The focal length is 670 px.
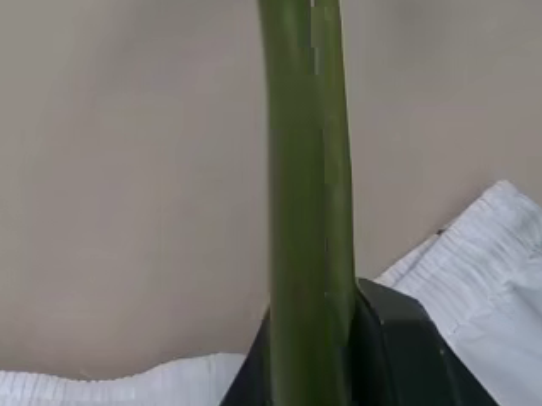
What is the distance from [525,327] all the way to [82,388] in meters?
0.130

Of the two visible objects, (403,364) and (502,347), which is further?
(502,347)

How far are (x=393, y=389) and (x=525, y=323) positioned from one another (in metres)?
0.142

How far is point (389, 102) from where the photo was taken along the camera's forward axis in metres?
0.261

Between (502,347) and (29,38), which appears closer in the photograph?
(502,347)

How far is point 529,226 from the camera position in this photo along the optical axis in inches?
8.33

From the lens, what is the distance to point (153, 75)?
27.3 cm

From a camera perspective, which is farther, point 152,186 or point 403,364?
point 152,186

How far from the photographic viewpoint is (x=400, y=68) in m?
0.270

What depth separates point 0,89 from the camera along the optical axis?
0.273 metres

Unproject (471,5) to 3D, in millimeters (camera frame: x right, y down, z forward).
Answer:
(83, -81, 287)

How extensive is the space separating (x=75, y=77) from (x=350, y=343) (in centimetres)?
22.6

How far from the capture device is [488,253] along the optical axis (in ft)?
0.672

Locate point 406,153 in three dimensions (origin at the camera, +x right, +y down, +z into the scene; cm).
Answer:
(4.9, -1.8, 24.8)

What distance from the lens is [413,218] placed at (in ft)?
0.771

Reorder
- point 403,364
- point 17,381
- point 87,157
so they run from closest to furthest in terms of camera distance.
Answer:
1. point 403,364
2. point 17,381
3. point 87,157

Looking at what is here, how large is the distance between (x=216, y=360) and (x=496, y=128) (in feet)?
0.459

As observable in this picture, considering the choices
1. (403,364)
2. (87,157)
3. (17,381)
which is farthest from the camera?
(87,157)

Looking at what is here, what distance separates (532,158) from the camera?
24.6 cm

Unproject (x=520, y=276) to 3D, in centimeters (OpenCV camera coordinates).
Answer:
(7.5, 2.2, 20.1)

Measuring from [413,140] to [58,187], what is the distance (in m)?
0.131

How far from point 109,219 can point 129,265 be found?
0.81 inches

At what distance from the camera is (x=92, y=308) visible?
221 millimetres
